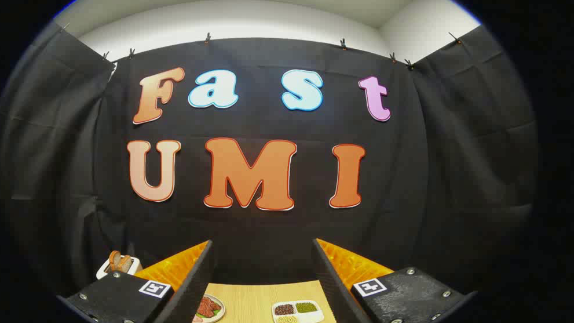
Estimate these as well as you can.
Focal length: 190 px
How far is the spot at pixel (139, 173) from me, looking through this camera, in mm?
645
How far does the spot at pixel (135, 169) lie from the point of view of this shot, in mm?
644
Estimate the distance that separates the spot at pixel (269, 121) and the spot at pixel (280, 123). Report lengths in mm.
44
